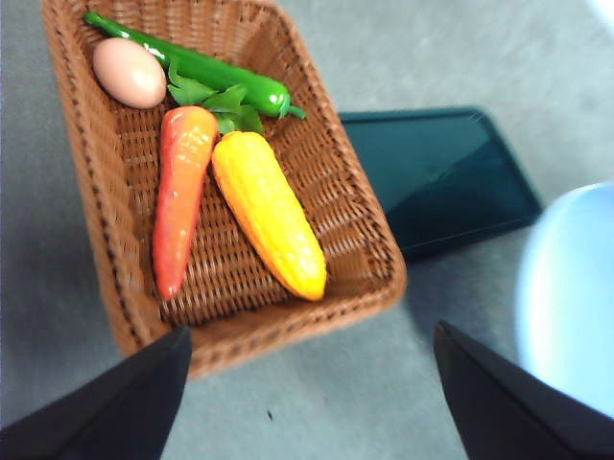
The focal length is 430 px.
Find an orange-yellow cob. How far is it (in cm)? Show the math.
Position in the image: (268, 212)
Edges: (229, 136), (313, 300)
Apparent size = sqrt((313 - 229)^2 + (300 - 136)^2) = 184 px
Real size ≈ 13.4 cm
Depth = focal length * real size / apparent size = 430 * 13.4 / 184 = 31.3 cm
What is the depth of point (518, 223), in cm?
48.7
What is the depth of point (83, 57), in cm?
32.0
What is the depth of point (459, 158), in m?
0.501
